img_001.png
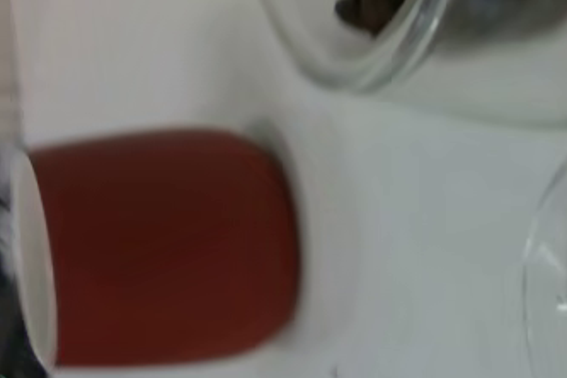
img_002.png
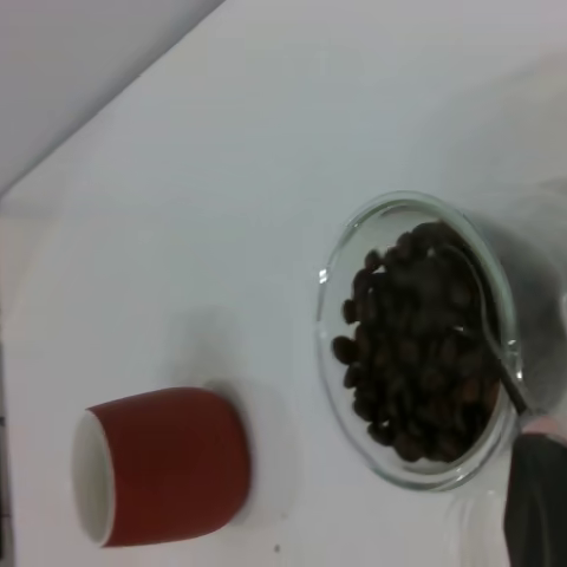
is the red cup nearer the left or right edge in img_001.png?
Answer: left
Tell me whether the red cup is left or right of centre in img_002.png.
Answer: left
